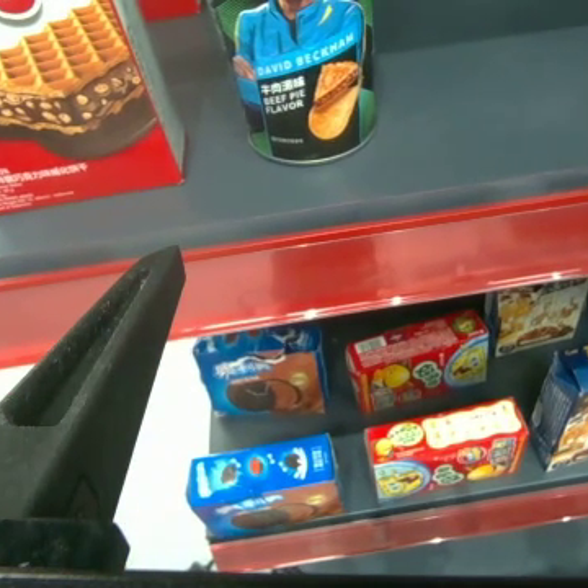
What horizontal direction, left or right, takes the red box seen at (x=440, y=449) to the can seen at (x=299, y=41) in this picture? Left.
Which way, left or right, should the waffle box seen at (x=18, y=87) be dragged across the image to reach the red box seen at (x=440, y=449)? Right.
Moving the red box seen at (x=440, y=449) horizontally to reach the dark blue cracker box seen at (x=262, y=489): right or left? Left.
Ignoring left and right, is the red box seen at (x=440, y=449) up or down from the waffle box seen at (x=18, y=87) in the picture? Down.
Is the dark blue cracker box seen at (x=262, y=489) positioned nearer to the camera than the waffle box seen at (x=18, y=87), or farther away from it? Answer with closer or farther. Farther.
To get to the dark blue cracker box seen at (x=262, y=489), does the can seen at (x=299, y=41) need to travel up or down in the frame? Down.
In this wrist-camera image, is the can seen at (x=299, y=41) closer to the camera than the red box seen at (x=440, y=449) or farther from it? Closer.
